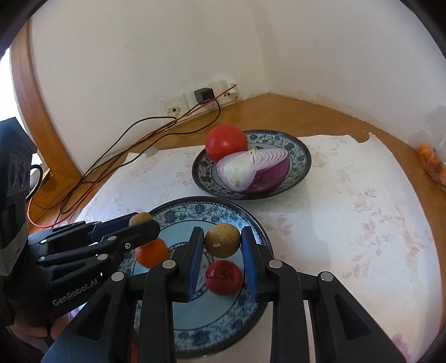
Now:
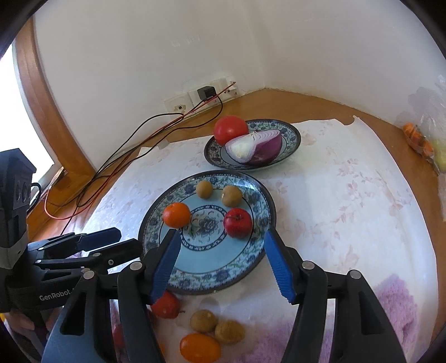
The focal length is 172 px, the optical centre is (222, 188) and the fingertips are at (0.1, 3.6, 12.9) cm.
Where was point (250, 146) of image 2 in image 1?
[248, 171]
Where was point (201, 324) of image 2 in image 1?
out of view
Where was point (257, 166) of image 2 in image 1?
[255, 196]
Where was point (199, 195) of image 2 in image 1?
[180, 227]
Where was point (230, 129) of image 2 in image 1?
[225, 142]
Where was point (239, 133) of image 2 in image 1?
[236, 147]
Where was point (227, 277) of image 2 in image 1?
[206, 341]
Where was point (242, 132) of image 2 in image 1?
[240, 147]
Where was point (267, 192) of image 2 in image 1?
[264, 234]
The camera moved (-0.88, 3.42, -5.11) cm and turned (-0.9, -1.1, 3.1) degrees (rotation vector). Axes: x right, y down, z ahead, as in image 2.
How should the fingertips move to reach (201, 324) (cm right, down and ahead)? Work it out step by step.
Match in image 1: out of view, so can't triangulate
Depth ≈ 11.1 cm
Right of the camera ≈ -1.7 cm
Down from the camera ≈ 11.6 cm
Offset = (right, down, depth) - fingertips = (-1.7, 11.6, 11.1) - (0.1, 3.6, 12.9) = (-1.8, 8.0, -1.8) cm
Between the fingers? no
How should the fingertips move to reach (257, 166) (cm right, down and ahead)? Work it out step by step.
Match in image 1: (255, 196)
Lens distortion: small
Corrected for the turn = (255, 196) rotated by (0.9, 1.1, -3.1) degrees = (259, 191)
Shift in y = 191 - 166 = 25 px
Pixels from centre = 191 - 188 = 3 px
Depth = (focal length · move down - pixels from centre · move ahead) / shift = (172 · 3.42 - 3 · (-5.11)) / 25 = (588.24 - (-15.33)) / 25 = 603.57 / 25 = 24.1 cm
Right of the camera ≈ 5.1 cm
Down from the camera ≈ -3.2 cm
Offset = (right, down, depth) - fingertips = (5.1, -3.2, 24.1) - (0.1, 3.6, 12.9) = (5.0, -6.8, 11.2) cm
Between the fingers? no
